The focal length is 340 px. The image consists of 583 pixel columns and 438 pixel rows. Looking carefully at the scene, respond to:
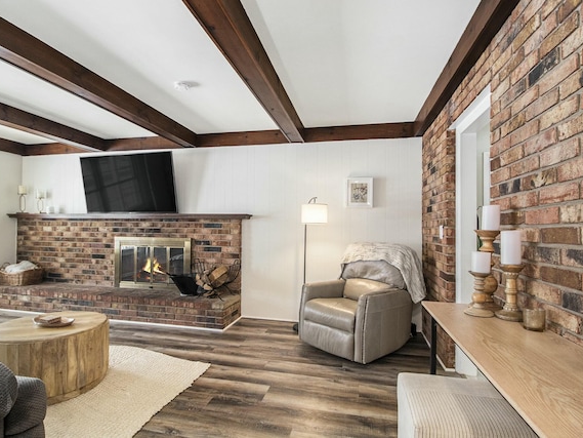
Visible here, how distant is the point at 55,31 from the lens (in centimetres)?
197

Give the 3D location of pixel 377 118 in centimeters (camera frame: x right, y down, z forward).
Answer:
(95, -111, 376)

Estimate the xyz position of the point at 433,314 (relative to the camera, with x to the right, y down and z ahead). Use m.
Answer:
(0.71, 0.48, 1.70)

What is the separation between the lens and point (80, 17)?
1.84 meters

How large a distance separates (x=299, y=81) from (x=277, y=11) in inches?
37.2

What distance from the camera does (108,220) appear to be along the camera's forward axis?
183 inches

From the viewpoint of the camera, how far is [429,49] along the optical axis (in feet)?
7.43

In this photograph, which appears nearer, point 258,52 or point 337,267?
point 258,52

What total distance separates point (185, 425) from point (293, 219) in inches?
103

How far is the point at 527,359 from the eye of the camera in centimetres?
109

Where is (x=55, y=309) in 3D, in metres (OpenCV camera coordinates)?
(-3.00, 1.15, 4.16)

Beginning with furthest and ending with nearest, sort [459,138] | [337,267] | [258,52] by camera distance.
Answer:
[337,267]
[459,138]
[258,52]

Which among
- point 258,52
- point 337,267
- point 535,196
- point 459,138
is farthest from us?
point 337,267

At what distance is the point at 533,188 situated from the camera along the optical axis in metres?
1.45

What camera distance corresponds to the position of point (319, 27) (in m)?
1.98

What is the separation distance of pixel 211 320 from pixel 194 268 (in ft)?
2.79

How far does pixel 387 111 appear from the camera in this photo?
352 centimetres

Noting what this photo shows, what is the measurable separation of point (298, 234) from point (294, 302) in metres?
0.84

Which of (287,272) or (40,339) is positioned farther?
(287,272)

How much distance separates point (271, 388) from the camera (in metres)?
2.45

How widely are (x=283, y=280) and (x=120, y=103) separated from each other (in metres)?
2.62

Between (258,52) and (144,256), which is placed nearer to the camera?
(258,52)

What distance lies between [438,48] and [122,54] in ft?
6.97
